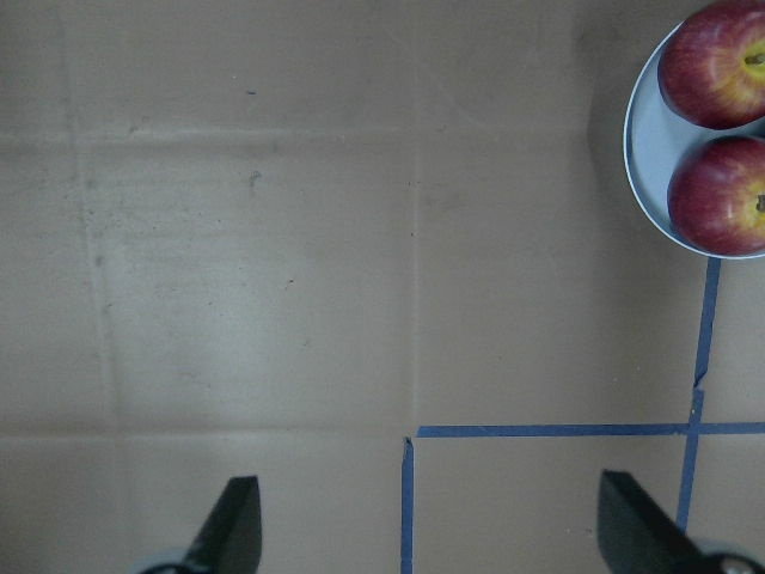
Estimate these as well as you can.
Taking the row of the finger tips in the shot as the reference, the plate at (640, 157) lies above it.
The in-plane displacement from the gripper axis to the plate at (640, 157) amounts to 17 centimeters to the right and 12 centimeters up.
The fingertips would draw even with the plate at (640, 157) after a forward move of 26 centimeters.
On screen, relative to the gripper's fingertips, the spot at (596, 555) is lower.
